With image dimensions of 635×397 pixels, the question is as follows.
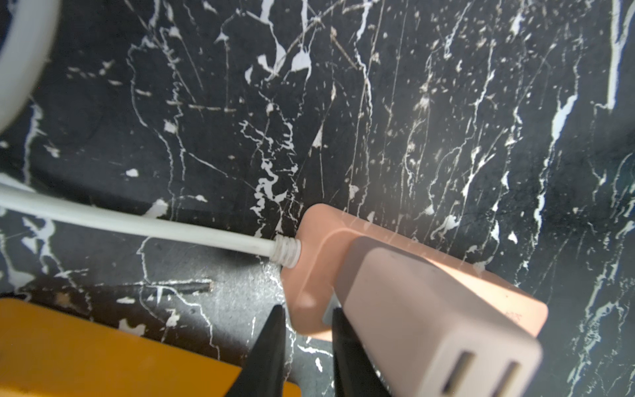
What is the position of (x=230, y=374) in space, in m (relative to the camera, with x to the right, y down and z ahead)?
(-0.043, 0.091, 0.120)

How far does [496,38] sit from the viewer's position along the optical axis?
121 mm

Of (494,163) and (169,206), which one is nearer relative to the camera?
(169,206)

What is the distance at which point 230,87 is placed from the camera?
0.317 ft

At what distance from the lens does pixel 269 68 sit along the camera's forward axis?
0.323 feet

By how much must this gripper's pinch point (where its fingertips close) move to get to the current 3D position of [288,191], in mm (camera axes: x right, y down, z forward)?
(-11, -52, 18)

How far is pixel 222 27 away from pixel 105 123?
59 millimetres

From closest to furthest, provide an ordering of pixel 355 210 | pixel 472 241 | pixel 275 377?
pixel 275 377, pixel 355 210, pixel 472 241

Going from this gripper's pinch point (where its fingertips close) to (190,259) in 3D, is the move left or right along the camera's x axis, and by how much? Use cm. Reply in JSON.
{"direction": "left", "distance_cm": 5.9}

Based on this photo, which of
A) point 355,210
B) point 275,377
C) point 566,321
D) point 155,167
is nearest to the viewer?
point 275,377

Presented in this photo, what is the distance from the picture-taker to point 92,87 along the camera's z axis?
0.281ft

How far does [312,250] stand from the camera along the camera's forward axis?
9.3 centimetres

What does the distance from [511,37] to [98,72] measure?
201 mm

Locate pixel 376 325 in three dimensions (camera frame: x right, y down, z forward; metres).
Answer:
(0.018, 0.034, 0.062)

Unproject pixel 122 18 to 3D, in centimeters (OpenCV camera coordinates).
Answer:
(-7.1, -6.2, 8.3)

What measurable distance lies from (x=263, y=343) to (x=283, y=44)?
0.110 meters

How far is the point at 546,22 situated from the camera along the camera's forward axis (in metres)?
0.126

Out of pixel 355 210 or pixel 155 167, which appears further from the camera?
pixel 355 210

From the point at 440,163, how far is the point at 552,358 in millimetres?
232

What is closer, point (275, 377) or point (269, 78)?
point (275, 377)

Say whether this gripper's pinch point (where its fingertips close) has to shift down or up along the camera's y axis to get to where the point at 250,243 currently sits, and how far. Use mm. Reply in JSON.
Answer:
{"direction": "up", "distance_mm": 28}

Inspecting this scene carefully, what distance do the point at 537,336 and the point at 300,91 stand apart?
274mm

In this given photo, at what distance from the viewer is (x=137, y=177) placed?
0.314ft

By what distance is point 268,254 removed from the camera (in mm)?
109

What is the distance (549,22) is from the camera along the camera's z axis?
127 mm

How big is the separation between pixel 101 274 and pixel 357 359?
115mm

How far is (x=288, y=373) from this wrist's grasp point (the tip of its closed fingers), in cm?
7.0
